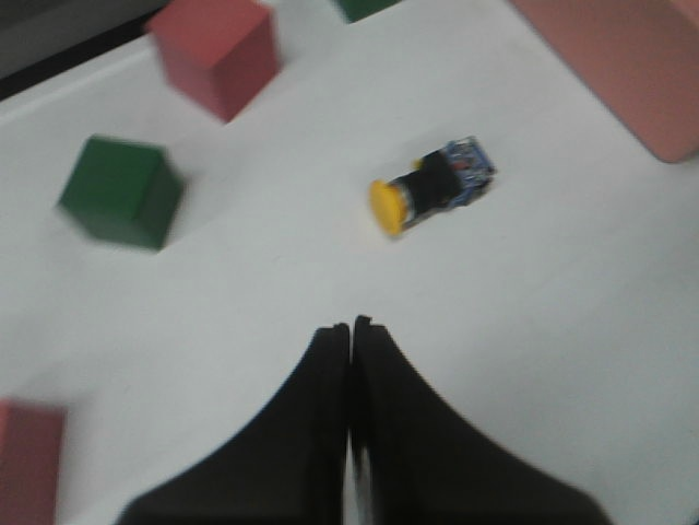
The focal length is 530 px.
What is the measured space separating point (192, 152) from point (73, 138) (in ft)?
0.286

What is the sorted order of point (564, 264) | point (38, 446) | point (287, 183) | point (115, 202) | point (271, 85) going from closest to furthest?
point (38, 446)
point (115, 202)
point (564, 264)
point (287, 183)
point (271, 85)

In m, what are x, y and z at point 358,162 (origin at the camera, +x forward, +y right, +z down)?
(0.379, 0.006, -0.054)

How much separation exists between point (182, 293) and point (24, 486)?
0.128m

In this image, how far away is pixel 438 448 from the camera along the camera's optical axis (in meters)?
0.068

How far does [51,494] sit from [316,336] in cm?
26.2

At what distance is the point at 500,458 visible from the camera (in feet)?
0.215

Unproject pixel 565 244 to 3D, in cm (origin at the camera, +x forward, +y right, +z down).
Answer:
(35.0, 14.0, 0.4)

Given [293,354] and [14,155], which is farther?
[14,155]

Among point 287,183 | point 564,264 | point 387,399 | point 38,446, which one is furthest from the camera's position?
point 287,183

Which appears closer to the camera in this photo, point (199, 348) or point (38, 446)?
point (38, 446)

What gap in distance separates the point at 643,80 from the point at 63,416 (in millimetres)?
412

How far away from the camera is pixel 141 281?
0.346 metres

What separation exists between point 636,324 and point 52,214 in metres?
0.384

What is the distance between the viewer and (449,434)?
7.2cm

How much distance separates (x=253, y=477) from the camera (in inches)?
2.41

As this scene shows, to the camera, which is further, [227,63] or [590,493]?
[227,63]

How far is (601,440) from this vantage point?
30.5 cm

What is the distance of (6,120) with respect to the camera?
0.394 meters

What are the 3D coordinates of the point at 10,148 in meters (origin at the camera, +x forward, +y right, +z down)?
(0.385, -0.243, -0.064)

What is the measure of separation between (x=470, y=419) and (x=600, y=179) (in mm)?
185

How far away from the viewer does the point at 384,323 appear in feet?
1.095

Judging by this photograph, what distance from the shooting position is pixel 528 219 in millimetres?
359
